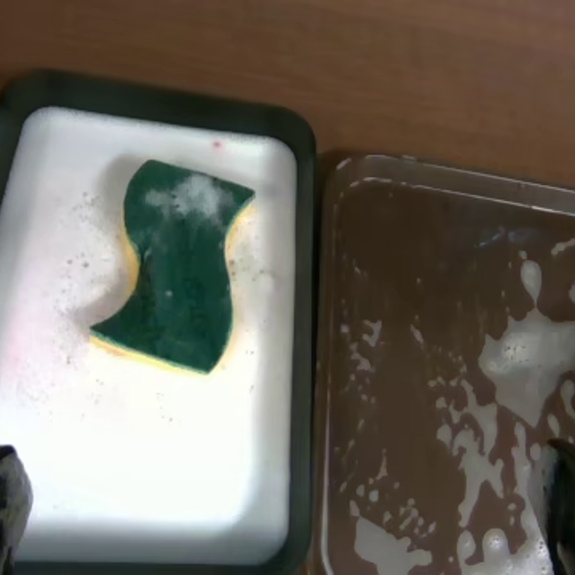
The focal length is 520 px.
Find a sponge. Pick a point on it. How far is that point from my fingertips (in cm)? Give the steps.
Where the fingertips would meet: pixel (278, 472), depth ≈ 9.5 cm
Sponge: pixel (171, 326), depth ≈ 27.7 cm
Forward = object depth − fingertip depth = 27.7 − 9.5 = 18.2 cm
Right of the fingertips ≈ -5.9 cm
Down from the fingertips ≈ -1.4 cm
Total distance = √(forward² + right² + down²) = √(18.2² + (-5.9)² + (-1.4)²) = 19.2 cm
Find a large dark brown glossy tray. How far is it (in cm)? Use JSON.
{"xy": [433, 229], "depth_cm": 37.2}
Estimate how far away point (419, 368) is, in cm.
33.2
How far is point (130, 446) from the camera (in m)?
0.275
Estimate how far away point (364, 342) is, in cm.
33.1
